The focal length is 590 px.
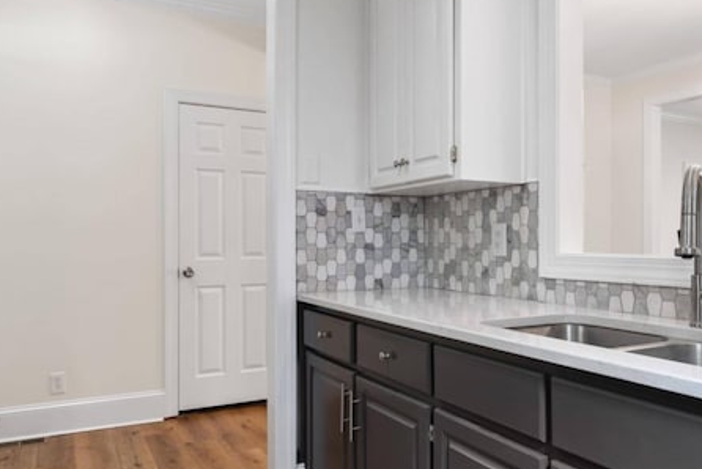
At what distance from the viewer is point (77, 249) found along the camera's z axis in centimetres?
353

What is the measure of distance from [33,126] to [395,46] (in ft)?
7.24

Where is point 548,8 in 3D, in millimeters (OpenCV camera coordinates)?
(715, -816, 2083)

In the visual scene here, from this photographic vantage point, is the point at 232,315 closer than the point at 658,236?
Yes

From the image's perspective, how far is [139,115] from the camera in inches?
145

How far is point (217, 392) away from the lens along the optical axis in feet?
12.8

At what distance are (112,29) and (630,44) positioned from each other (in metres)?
3.96

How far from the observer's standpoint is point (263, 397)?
13.4 feet

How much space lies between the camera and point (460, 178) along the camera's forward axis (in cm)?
206

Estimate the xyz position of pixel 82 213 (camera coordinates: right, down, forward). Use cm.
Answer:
(-155, -12, 354)

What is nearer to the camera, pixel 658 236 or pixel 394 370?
pixel 394 370

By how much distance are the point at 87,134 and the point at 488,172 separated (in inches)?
99.1

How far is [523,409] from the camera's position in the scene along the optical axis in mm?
1275

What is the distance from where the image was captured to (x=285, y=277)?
96.4 inches

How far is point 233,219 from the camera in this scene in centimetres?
397

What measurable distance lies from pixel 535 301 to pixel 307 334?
0.91m

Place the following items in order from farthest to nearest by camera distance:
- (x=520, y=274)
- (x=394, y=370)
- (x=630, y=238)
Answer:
(x=630, y=238) → (x=520, y=274) → (x=394, y=370)

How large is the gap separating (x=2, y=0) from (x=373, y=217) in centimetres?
245

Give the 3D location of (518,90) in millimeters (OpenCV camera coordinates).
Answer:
(627, -537, 2159)

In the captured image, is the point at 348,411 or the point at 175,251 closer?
the point at 348,411

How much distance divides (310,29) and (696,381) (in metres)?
2.13

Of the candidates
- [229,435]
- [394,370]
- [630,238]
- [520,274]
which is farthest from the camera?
[630,238]

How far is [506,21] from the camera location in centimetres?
213
